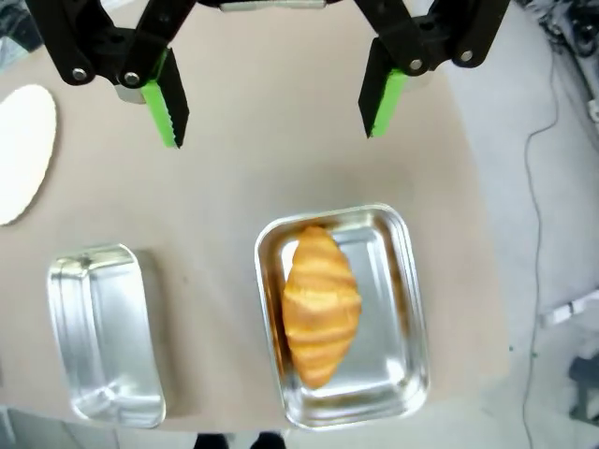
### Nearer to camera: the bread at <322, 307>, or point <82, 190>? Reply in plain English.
The bread at <322, 307> and point <82, 190> differ in depth, and the closer of them is the bread at <322, 307>.

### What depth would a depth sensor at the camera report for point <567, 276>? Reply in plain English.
Measured from the camera, point <567, 276> is 43.4 inches away.

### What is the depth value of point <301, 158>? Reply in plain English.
In camera coordinates, point <301, 158> has a depth of 13.5 inches.

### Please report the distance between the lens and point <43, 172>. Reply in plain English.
From where the picture was taken, point <43, 172> is about 14.1 inches away.

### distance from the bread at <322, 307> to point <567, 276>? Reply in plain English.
In the real scene, the bread at <322, 307> and point <567, 276> are separated by 55.1 inches, point to point.

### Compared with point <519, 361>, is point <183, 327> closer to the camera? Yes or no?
yes

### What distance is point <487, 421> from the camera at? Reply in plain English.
The scene depth at point <487, 421> is 42.3 inches.

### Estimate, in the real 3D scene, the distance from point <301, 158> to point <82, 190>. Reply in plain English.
Measured point to point, point <301, 158> and point <82, 190> are 10.7 inches apart.

